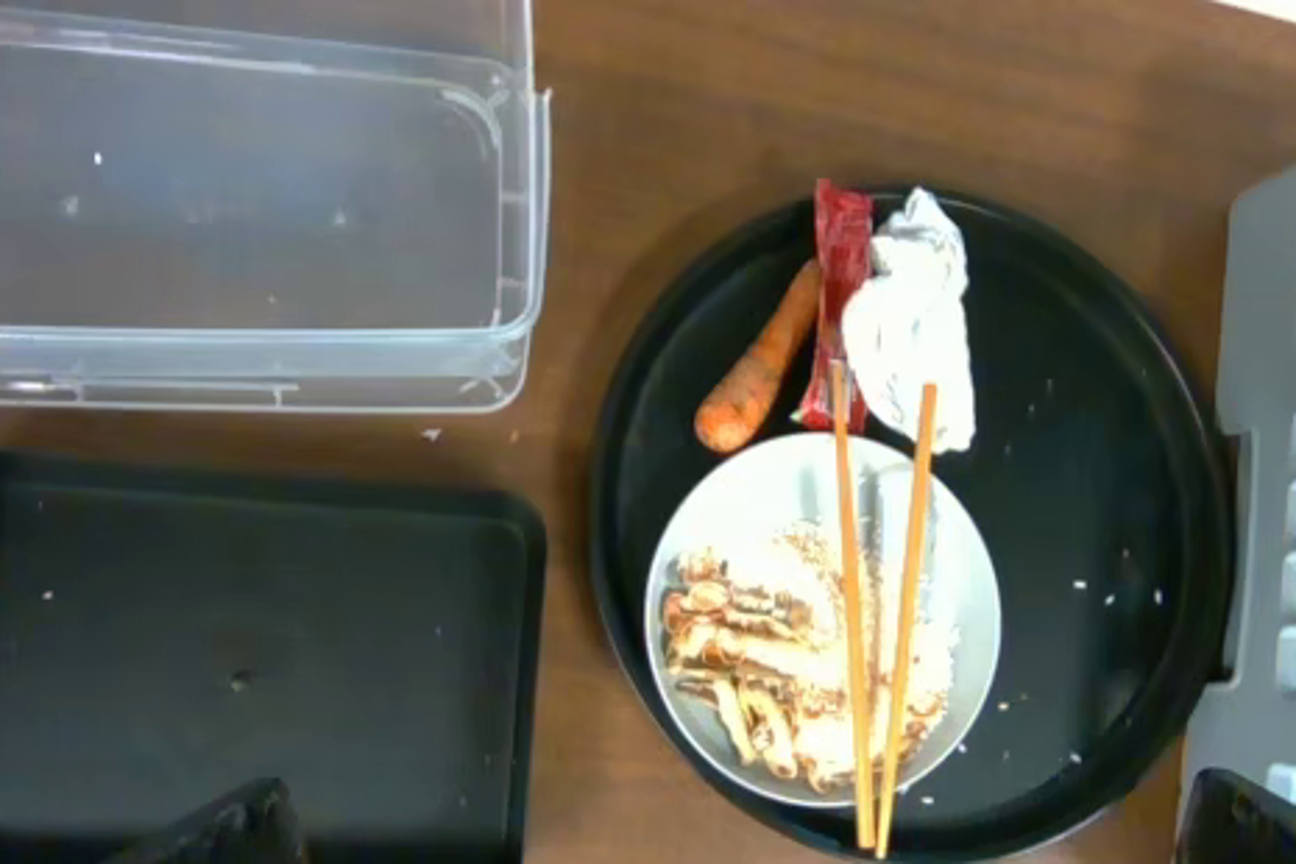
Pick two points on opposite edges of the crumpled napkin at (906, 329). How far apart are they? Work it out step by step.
Real size ~ 12.7 cm
Edges: (901, 211), (911, 439)
Apparent size = sqrt((911 - 901)**2 + (439 - 211)**2) = 228 px
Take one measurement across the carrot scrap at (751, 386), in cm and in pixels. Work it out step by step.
Real size ~ 10.1 cm
Edges: (706, 448), (818, 298)
Apparent size = sqrt((818 - 706)**2 + (448 - 298)**2) = 187 px
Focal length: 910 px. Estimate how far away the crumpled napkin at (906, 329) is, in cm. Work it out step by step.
Distance = focal length * real size / apparent size = 910 * 12.7 / 228 = 50.7 cm
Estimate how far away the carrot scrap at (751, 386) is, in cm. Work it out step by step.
Distance = focal length * real size / apparent size = 910 * 10.1 / 187 = 49.1 cm
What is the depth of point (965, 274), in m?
0.523
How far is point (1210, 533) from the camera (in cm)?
51.9
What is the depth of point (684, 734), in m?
0.432
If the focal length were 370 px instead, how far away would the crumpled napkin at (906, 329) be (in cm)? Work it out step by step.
Distance = focal length * real size / apparent size = 370 * 12.7 / 228 = 20.6 cm
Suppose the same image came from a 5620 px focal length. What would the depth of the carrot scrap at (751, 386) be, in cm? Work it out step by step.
Distance = focal length * real size / apparent size = 5620 * 10.1 / 187 = 303.5 cm
